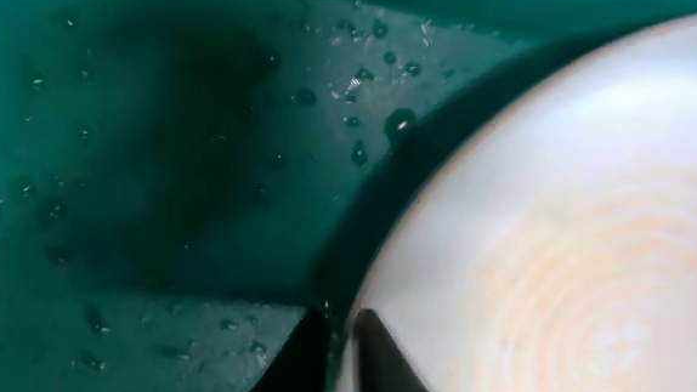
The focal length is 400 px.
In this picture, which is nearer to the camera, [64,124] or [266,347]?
[64,124]

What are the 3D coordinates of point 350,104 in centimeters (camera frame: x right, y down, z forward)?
(0.0, -2.2, 9.3)

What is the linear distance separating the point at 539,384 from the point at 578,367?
1.5 cm

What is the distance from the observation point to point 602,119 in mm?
109

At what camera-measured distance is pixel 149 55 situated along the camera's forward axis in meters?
0.083

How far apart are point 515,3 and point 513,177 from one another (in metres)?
0.044

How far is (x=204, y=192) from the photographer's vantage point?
0.093 meters

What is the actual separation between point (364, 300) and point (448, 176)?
0.040 m

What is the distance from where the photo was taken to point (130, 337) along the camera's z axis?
99 mm

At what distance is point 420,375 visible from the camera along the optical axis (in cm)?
12.1

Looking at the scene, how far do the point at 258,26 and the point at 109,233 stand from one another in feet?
0.194

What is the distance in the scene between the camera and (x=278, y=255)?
10.0 centimetres

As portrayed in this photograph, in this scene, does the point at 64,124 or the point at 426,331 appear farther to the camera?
the point at 426,331

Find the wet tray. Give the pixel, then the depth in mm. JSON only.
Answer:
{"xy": [134, 151], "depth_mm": 88}

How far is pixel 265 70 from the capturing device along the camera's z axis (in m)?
0.088

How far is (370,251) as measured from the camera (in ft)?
0.347

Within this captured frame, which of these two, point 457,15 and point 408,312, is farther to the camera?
point 408,312

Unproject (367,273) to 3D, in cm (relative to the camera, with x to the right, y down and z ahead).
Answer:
(0.5, 2.1, 10.7)
